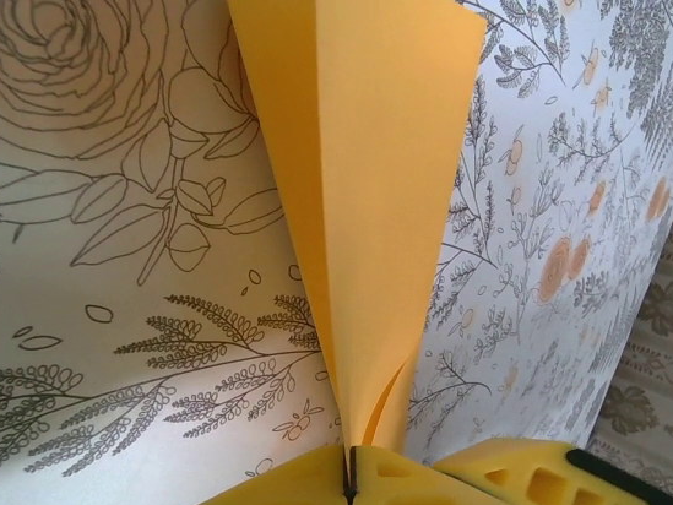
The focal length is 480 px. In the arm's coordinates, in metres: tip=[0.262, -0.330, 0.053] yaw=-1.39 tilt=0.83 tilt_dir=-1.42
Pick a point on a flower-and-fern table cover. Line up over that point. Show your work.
Flower-and-fern table cover: at (135, 370)
Spot straight below the gripper: (232, 389)
Error right in the picture ≈ -0.021 m
Error up in the picture ≈ 0.017 m
Picture right, in the arm's axes = (cos(yaw), sin(yaw)) = (cos(-1.39), sin(-1.39)) = (0.180, -0.984)
Picture up, in the arm's axes = (-sin(yaw), cos(yaw)) = (0.984, 0.180)
Move = error right × picture right + error up × picture up = -0.021 × (0.180, -0.984) + 0.017 × (0.984, 0.180) = (0.013, 0.024) m
Goal = tip + move = (0.262, -0.330) + (0.013, 0.024) = (0.275, -0.306) m
Distance to move = √(0.013² + 0.024²) = 0.027 m
Already lined up (within 0.02 m)? 0.027 ≥ 0.02, so no
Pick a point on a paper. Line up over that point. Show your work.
Paper: at (362, 85)
Spot straight below the gripper: (232, 389)
Error right in the picture ≈ 0.031 m
Error up in the picture ≈ 0.068 m
Picture right, in the arm's axes = (cos(yaw), sin(yaw)) = (cos(-1.39), sin(-1.39)) = (0.180, -0.984)
Picture up, in the arm's axes = (-sin(yaw), cos(yaw)) = (0.984, 0.180)
Move = error right × picture right + error up × picture up = 0.031 × (0.180, -0.984) + 0.068 × (0.984, 0.180) = (0.072, -0.018) m
Goal = tip + move = (0.262, -0.330) + (0.072, -0.018) = (0.334, -0.348) m
Distance to move = √(0.072² + (-0.018)²) = 0.074 m
Already lined up (within 0.02 m)? 0.074 ≥ 0.02, so no
